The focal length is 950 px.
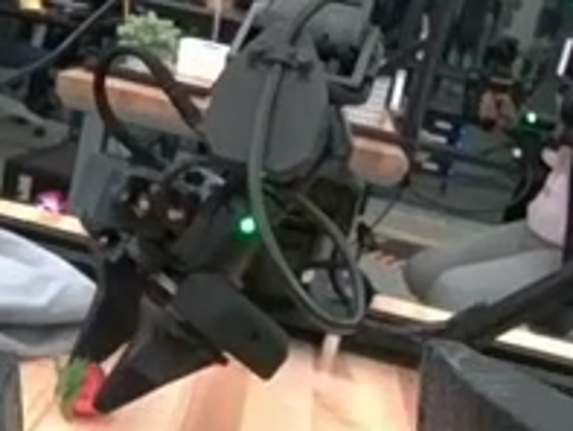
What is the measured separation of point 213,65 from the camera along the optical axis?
7.786 ft

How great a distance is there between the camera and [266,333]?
1.622 ft

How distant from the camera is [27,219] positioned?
0.862 metres

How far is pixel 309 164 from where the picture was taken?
494mm

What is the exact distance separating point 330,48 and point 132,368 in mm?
216

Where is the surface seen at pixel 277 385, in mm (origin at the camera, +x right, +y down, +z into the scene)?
(-9, 122, 682)

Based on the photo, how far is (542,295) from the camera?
79.1 cm

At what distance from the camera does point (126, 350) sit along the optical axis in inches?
21.43

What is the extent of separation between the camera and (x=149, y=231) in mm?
512

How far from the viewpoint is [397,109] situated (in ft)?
7.701

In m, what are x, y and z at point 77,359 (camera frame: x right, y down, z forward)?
(-0.130, 0.089, 0.567)

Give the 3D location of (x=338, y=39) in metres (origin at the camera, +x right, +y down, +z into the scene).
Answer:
(0.027, -0.101, 0.554)

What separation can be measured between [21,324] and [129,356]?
11.4 centimetres

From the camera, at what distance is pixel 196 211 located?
508mm
